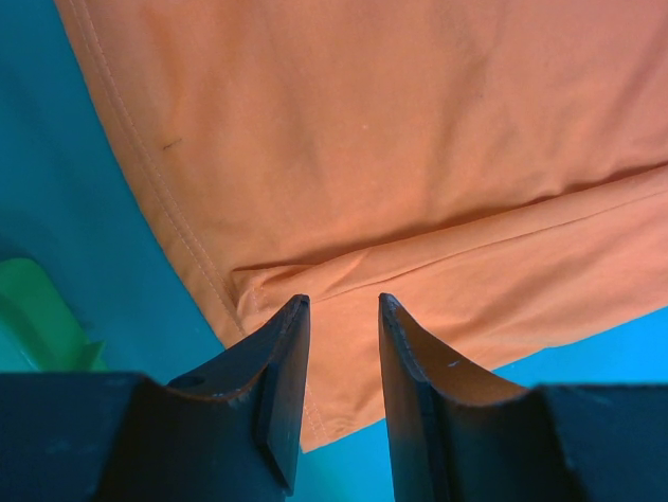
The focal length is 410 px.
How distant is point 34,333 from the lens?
14.5 centimetres

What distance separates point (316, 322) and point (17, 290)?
133 mm

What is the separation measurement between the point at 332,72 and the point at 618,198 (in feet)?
0.592

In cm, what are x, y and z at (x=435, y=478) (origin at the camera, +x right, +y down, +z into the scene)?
(1.5, 3.4, 6.1)

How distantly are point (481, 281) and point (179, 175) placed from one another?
170 millimetres

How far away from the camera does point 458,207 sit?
0.719ft

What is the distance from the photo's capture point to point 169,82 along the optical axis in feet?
0.540

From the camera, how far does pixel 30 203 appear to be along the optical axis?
0.573ft

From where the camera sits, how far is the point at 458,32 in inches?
7.12

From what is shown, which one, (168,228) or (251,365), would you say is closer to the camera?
(251,365)

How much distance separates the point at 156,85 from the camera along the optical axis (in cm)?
16.4

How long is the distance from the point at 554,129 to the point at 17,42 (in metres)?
0.238

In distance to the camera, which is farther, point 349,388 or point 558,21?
point 349,388

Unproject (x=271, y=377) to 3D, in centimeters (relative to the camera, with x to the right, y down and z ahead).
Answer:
(-1.2, 2.4, 7.8)

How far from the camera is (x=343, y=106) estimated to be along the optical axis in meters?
0.184

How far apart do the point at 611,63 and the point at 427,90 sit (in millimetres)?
100

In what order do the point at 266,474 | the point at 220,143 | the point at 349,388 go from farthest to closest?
1. the point at 349,388
2. the point at 220,143
3. the point at 266,474

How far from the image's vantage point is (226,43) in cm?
16.4

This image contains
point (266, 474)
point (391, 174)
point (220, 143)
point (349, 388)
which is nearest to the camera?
point (266, 474)

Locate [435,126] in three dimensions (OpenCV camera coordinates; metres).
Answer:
(0.049, -0.060, 0.198)

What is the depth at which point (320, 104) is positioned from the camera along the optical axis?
7.17 inches

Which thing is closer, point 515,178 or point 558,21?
point 558,21

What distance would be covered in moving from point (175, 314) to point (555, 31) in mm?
231
